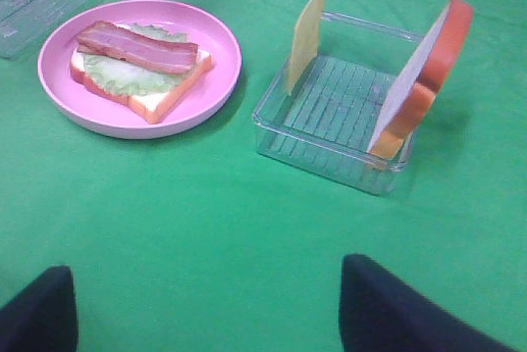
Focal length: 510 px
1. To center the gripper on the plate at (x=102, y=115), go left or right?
Left.
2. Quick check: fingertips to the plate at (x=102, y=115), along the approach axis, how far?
Around 0.381 m.
